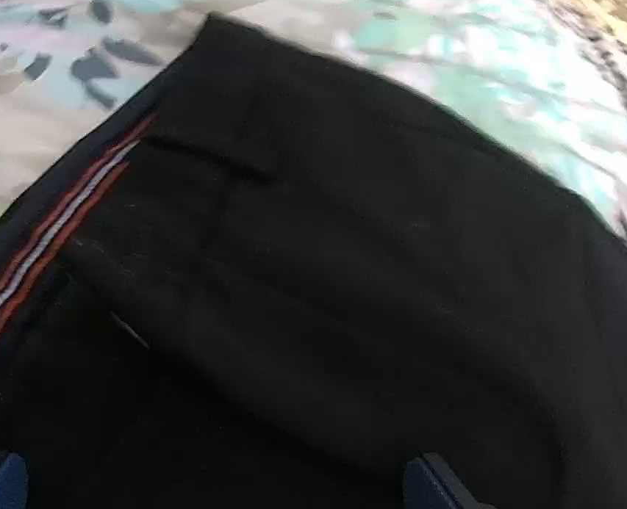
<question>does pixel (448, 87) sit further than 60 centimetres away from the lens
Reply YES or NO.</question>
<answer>NO</answer>
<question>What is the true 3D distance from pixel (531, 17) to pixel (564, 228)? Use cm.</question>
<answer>roughly 38.3 centimetres</answer>
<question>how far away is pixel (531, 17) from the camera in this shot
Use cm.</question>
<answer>roughly 45.1 centimetres</answer>
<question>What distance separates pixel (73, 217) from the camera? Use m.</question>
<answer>roughly 0.130 metres</answer>
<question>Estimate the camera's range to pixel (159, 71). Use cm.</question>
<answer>roughly 19.2 centimetres</answer>
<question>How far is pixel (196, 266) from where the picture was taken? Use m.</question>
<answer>roughly 0.119 metres</answer>
